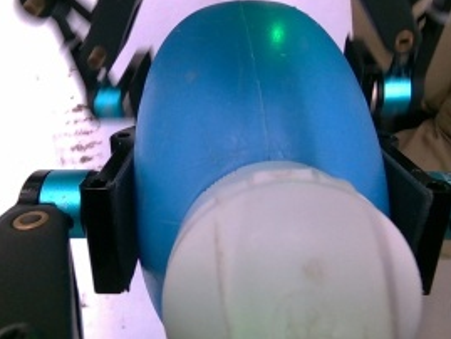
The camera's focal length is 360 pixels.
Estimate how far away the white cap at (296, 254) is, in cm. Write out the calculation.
Actual size ≈ 3.9 cm
Edges: (171, 254), (411, 254)
Apparent size = 411 - 171 = 240 px
Distance from the camera = focal length · actual size / apparent size = 360 · 3.9 / 240 = 5.8 cm
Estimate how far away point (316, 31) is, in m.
0.095
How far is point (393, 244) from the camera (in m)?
0.057
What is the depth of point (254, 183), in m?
0.064
